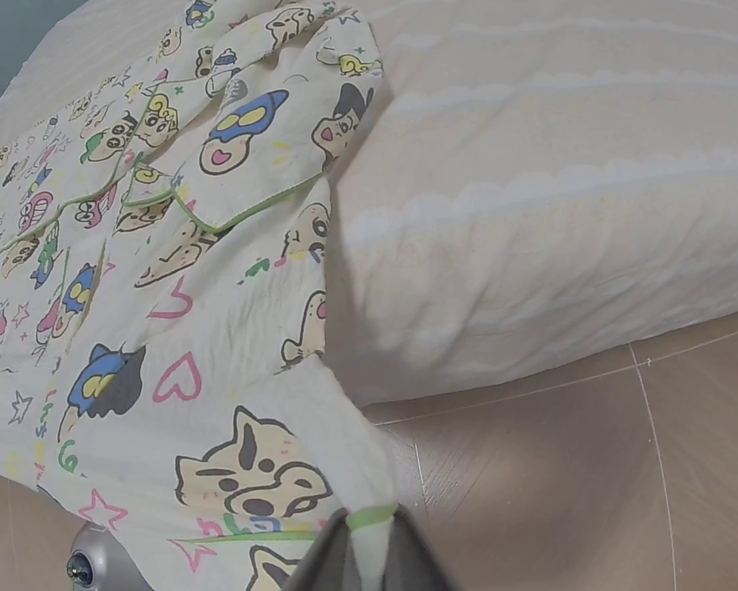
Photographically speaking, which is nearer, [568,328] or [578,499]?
[568,328]

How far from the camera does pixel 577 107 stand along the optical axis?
18.1 cm

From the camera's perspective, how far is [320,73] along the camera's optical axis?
0.22 metres

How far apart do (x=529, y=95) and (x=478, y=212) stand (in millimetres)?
94

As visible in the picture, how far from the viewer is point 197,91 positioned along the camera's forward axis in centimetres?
23.6

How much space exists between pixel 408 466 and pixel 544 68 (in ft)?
1.69

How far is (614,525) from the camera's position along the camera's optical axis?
1.296ft

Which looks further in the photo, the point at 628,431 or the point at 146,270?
the point at 628,431

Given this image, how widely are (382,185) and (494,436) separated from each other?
45.7 cm

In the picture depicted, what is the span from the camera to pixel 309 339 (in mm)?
122

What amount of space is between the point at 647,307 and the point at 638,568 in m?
0.48

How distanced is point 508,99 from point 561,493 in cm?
52.8

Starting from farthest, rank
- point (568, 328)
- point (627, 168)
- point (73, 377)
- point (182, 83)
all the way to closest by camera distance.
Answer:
point (182, 83)
point (568, 328)
point (627, 168)
point (73, 377)

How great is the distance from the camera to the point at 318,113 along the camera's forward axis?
171mm

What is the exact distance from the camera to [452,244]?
174 millimetres

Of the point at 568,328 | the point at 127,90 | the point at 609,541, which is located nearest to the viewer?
the point at 568,328

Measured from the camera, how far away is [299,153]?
0.16 meters

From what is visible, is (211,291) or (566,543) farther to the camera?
(566,543)

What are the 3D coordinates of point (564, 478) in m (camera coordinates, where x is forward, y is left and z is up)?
(0.445, -0.305, -0.274)

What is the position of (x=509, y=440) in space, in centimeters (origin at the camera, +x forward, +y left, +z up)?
(48.7, -22.1, -22.1)

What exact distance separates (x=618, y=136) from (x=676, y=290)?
0.12m

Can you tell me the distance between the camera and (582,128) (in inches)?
6.91

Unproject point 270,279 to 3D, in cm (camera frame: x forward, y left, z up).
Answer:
(13.2, 3.8, 0.7)
